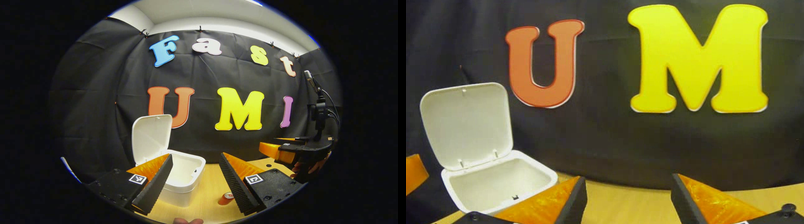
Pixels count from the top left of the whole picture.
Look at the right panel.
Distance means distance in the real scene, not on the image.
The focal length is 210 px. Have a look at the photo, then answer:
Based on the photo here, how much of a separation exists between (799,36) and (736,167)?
46.3 centimetres

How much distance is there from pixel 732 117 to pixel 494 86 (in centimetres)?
56.6

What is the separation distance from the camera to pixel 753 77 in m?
0.41

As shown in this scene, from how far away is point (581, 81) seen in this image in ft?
1.90

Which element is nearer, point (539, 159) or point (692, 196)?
point (692, 196)

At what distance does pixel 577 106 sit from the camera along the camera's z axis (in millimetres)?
604

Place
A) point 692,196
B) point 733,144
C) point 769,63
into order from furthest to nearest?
point 733,144, point 769,63, point 692,196

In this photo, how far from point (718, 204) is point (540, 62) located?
0.61m

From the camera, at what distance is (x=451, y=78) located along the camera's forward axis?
2.464ft

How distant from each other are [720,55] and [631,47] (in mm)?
227

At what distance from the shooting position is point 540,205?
0.364 feet

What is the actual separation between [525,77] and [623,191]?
1.783 ft

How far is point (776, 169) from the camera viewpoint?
0.47 m

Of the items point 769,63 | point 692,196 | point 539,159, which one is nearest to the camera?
point 692,196

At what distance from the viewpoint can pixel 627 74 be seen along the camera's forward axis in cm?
53.0

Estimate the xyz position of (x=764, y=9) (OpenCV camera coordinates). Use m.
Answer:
(0.399, -0.283, 0.346)

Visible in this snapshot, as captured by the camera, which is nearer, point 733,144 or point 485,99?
point 485,99

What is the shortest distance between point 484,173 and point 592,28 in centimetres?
50.7

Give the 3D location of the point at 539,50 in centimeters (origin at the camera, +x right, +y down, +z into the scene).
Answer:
(-20.8, -20.7, 59.1)

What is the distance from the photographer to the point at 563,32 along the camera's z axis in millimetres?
553

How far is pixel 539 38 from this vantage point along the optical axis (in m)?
0.58

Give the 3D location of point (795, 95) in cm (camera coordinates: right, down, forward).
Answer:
(49.3, -2.6, 37.1)
